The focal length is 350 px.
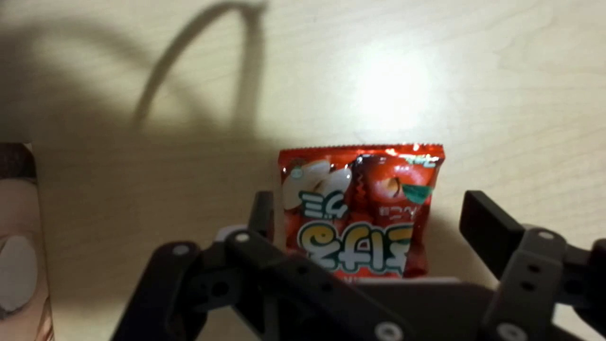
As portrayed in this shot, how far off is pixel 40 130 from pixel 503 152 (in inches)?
12.64

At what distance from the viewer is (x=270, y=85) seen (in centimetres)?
23.4

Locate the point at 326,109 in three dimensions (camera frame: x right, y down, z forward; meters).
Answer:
(0.014, -0.041, 0.230)

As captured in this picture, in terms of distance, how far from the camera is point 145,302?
0.09 m

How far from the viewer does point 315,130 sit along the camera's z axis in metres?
0.23

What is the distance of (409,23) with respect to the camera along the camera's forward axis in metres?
0.22

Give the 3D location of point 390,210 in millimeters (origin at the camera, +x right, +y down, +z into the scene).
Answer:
(54, 24, 217)

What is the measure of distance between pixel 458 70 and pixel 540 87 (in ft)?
0.16

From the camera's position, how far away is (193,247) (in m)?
0.11

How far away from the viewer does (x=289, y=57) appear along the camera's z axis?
23.1 centimetres

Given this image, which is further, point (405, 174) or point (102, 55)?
point (102, 55)

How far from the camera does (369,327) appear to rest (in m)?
0.07

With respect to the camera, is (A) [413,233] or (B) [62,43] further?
(B) [62,43]

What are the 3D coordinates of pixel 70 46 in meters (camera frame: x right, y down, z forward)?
(-0.169, -0.090, 0.250)

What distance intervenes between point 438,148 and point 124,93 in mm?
216

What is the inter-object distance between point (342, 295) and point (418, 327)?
1.9 cm

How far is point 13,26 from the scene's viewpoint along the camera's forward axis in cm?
25.5

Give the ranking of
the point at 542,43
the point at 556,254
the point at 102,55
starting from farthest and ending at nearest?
the point at 102,55 → the point at 542,43 → the point at 556,254

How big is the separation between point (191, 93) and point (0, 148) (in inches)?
5.20

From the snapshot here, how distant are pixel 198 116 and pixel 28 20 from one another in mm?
147

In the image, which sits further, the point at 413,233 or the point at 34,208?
the point at 34,208

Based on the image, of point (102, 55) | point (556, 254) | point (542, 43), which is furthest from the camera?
point (102, 55)

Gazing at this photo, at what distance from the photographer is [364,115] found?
0.23m
